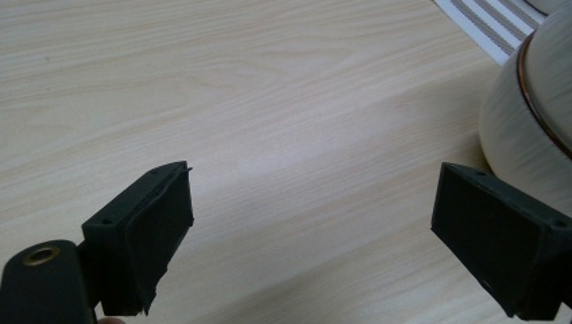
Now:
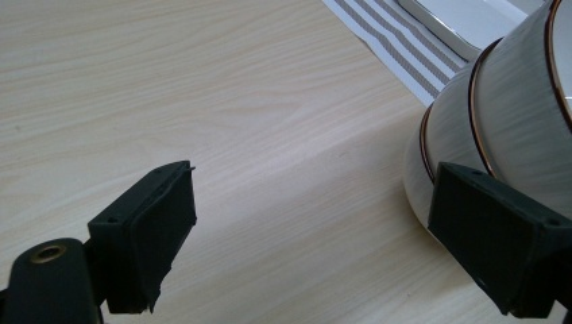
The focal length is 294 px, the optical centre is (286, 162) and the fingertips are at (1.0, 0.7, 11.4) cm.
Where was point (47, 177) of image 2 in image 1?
[76, 110]
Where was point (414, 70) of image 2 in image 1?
[482, 23]
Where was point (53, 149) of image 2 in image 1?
[83, 81]
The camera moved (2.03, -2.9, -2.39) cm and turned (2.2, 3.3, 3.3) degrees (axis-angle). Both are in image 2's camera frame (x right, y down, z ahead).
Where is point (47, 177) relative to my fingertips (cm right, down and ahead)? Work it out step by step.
Same point in image 1: (76, 110)
Lens distortion: small
With the camera's turn undone = (76, 110) rotated by (-2.2, -3.3, -3.3) degrees = (48, 133)
Parallax in y = 133 - 177 = -44 px
Pixels from centre = 133 - 162 = -29 px
Depth = (focal length * move down - pixels from centre * move ahead) / parallax = (294 * (-2.9) - (-29) * (-2.39)) / (-44) = (-852.6 - 69.31) / (-44) = -921.91 / (-44) = 21.0 cm
Right of the camera = (x - centre x) * depth / focal length = (47 - 286) * 21.0 / 294 = -17.1 cm
Down from the camera = (y - centre y) * depth / focal length = (177 - 162) * 21.0 / 294 = 1.1 cm
From the fingertips = (right, down, depth) - fingertips = (-17.1, 1.1, 21.0) - (1.0, 0.7, 11.4) = (-18.1, 0.4, 9.6) cm
Would closing now pinch that exact spot? no
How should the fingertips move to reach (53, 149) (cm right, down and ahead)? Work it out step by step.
Same point in image 1: (83, 81)
Lens distortion: small
With the camera's turn undone = (83, 81) rotated by (-2.2, -3.3, -3.3) degrees = (55, 102)
Parallax in y = 102 - 149 = -47 px
Pixels from centre = 102 - 162 = -60 px
Depth = (focal length * move down - pixels from centre * move ahead) / parallax = (294 * (-2.9) - (-60) * (-2.39)) / (-47) = (-852.6 - 143.4) / (-47) = -996 / (-47) = 21.2 cm
Right of the camera ≈ -17.0 cm
Down from the camera ≈ -1.0 cm
From the fingertips = (right, down, depth) - fingertips = (-17.0, -1.0, 21.2) - (1.0, 0.7, 11.4) = (-18.0, -1.7, 9.8) cm
Would closing now pinch that exact spot? no
